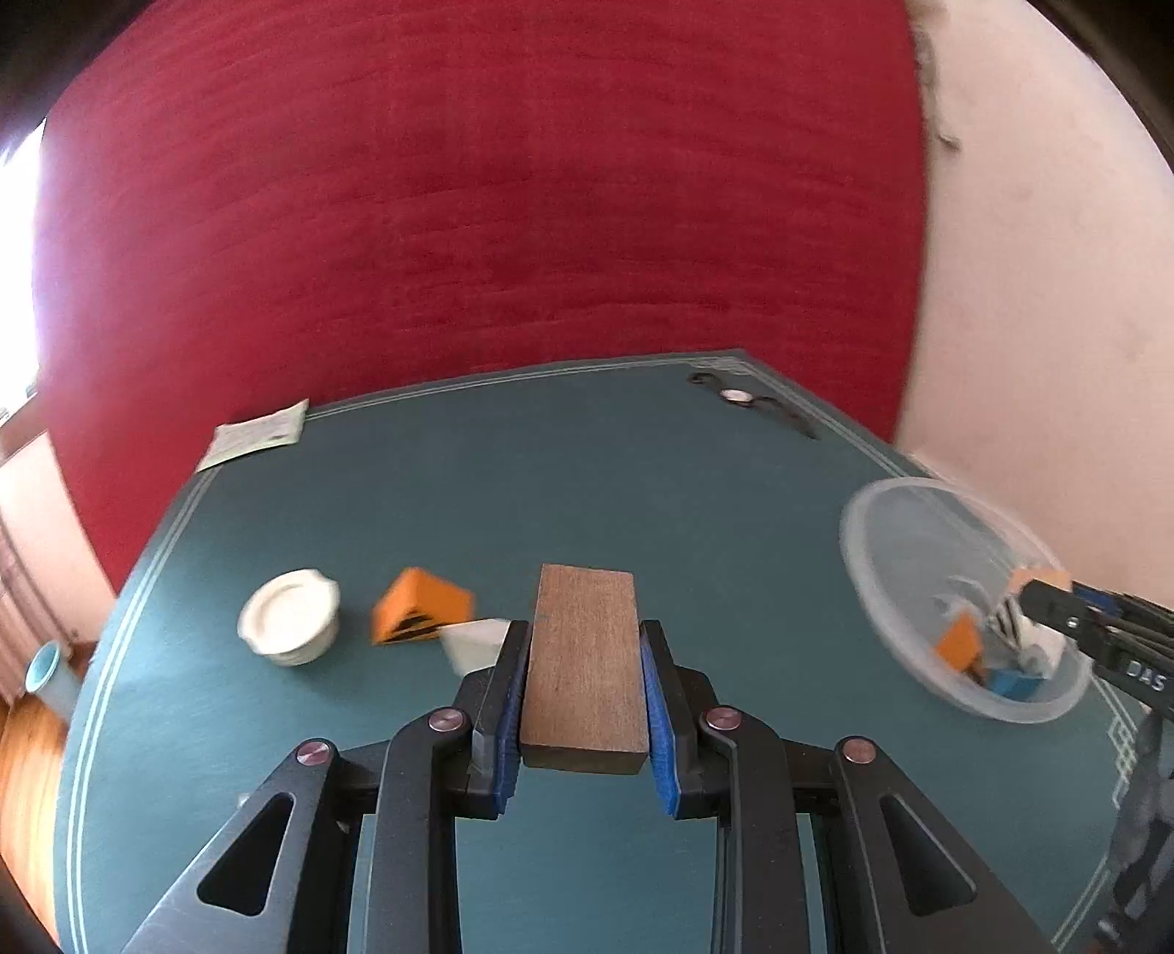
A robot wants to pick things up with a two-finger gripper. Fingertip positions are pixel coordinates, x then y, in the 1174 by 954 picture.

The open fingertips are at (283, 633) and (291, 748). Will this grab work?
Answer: No

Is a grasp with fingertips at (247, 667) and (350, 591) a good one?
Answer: Yes

